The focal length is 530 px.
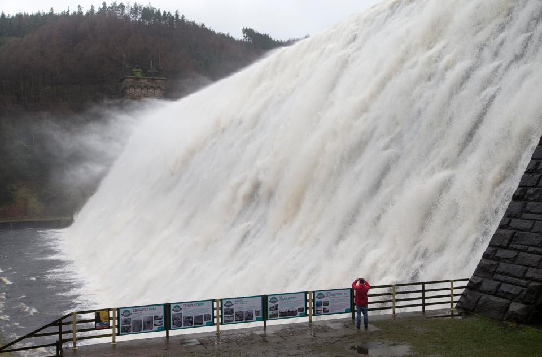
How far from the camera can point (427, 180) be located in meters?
14.5

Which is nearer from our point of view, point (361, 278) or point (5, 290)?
point (361, 278)

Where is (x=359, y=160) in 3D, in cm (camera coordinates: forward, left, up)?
(1733, -287, 60)

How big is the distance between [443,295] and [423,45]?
990 cm

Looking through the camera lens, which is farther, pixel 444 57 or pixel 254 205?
pixel 254 205

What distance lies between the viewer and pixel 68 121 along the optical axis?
257ft

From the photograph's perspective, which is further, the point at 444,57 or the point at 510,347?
the point at 444,57

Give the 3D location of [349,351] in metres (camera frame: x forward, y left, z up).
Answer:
(10.25, -1.51, -3.31)

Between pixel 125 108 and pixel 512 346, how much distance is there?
225ft

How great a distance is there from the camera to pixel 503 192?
12711 mm

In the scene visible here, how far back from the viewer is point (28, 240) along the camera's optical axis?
136 feet

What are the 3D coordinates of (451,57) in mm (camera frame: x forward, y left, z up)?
(16953, -5746, 3846)

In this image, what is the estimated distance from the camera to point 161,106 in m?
69.8

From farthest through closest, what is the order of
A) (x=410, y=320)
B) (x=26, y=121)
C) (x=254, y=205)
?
1. (x=26, y=121)
2. (x=254, y=205)
3. (x=410, y=320)

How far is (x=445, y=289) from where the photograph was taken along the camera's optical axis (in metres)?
11.7

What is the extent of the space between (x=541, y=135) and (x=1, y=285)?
2279cm

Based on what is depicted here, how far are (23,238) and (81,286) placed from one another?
846 inches

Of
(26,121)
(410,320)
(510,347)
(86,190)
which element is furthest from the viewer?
(26,121)

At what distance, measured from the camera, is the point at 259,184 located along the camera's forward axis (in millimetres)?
21812

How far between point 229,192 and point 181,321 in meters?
12.1

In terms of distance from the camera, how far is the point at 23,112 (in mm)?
79062

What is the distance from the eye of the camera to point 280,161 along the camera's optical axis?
21.1 meters

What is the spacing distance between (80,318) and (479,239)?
13.7 metres
